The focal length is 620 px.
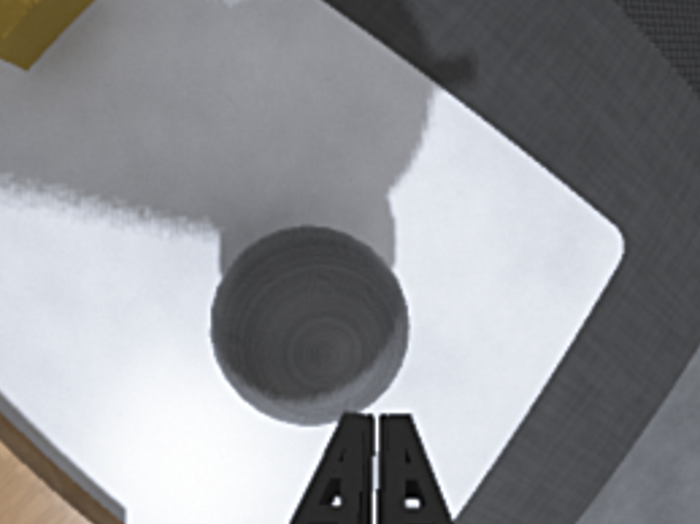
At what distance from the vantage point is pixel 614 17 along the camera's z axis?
0.820ft

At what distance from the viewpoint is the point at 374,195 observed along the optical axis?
23.9 cm

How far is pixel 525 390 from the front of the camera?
0.266m

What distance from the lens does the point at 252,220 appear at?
231mm

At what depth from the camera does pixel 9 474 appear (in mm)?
222

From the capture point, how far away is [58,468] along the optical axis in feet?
0.748

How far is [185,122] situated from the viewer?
0.724ft
